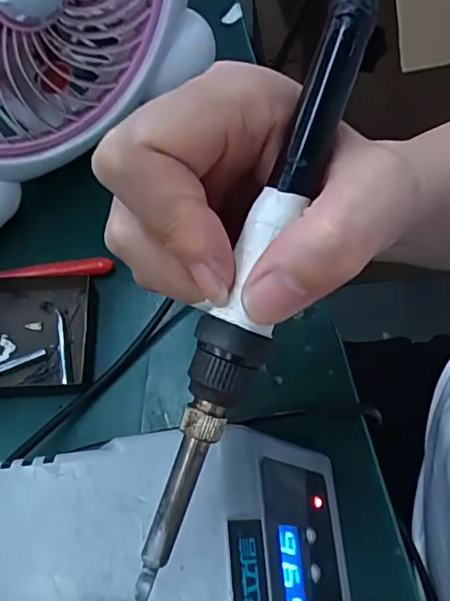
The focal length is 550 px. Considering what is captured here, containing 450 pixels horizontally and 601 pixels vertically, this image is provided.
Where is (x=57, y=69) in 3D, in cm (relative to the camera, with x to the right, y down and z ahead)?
(-9.4, -13.0, 32.5)

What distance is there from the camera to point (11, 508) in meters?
0.21

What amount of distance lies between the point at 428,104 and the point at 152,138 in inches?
26.69

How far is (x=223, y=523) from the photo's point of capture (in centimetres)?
19.4

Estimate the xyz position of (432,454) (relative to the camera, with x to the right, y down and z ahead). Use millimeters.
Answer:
(153, 113, 391)

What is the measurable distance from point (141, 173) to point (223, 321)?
45 mm

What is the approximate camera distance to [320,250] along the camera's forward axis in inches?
5.52

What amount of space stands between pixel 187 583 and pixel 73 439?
132mm

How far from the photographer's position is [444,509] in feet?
1.16

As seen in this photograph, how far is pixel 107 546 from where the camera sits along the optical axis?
196 millimetres

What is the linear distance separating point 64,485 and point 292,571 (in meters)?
0.10

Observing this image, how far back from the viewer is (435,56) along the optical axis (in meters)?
0.50

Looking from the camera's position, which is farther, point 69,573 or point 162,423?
point 162,423

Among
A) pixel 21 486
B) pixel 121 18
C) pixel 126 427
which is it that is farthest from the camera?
pixel 121 18

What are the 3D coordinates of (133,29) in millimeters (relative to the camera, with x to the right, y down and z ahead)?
(-56, -167, 354)

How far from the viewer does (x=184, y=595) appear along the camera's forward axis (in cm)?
18.6

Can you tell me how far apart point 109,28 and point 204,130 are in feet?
0.76

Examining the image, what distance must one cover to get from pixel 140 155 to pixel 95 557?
0.14m

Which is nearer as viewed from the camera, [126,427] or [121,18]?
[126,427]

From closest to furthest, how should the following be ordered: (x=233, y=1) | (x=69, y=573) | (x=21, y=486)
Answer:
1. (x=69, y=573)
2. (x=21, y=486)
3. (x=233, y=1)

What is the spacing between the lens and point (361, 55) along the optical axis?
161 mm

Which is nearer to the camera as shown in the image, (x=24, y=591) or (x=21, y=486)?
(x=24, y=591)

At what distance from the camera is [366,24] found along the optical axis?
0.16 metres
